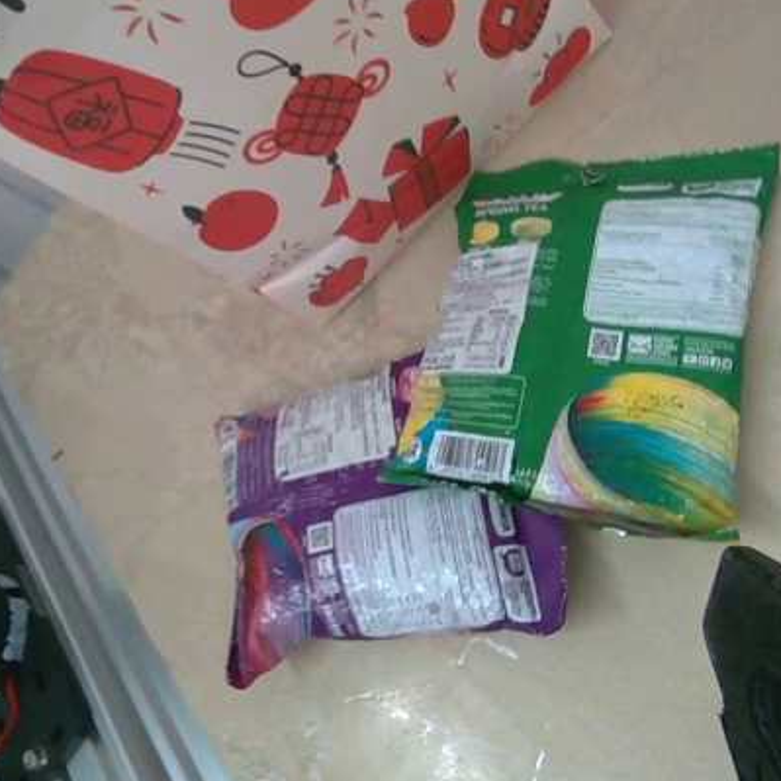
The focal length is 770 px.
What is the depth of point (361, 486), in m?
0.333
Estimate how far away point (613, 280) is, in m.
0.303
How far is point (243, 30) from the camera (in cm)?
25.4
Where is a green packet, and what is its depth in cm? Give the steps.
Pixel: (578, 386)
Edges: (441, 308), (742, 343)
Size in pixels = √((742 − 441)² + (343 − 308)²) = 303 px
Real size ≈ 12.1 cm
Depth = focal length × real size / size in pixels = 770 × 12.1 / 303 = 30.7 cm
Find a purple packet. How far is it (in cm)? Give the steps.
Pixel: (347, 556)
Edges: (354, 379), (400, 636)
Size in pixels = √((400 − 354)² + (636 − 379)²) = 261 px
Real size ≈ 11.4 cm
Depth = focal length × real size / size in pixels = 770 × 11.4 / 261 = 33.6 cm
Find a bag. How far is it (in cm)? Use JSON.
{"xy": [265, 57], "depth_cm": 26.5}
